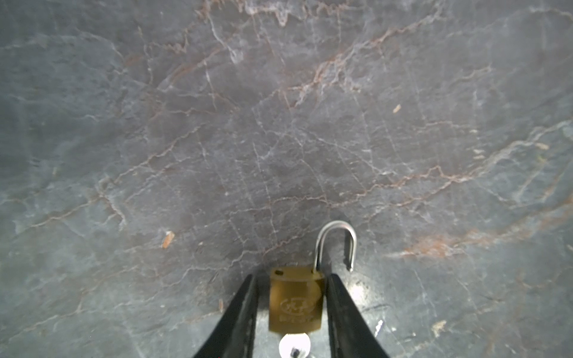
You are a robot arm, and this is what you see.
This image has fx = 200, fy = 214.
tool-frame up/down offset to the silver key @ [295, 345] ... down by 0.028 m
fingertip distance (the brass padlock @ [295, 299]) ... 0.009 m
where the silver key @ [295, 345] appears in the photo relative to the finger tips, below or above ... below
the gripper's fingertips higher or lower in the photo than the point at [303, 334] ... higher
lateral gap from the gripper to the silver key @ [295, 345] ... right by 0.003 m
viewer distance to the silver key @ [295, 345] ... 0.099 m
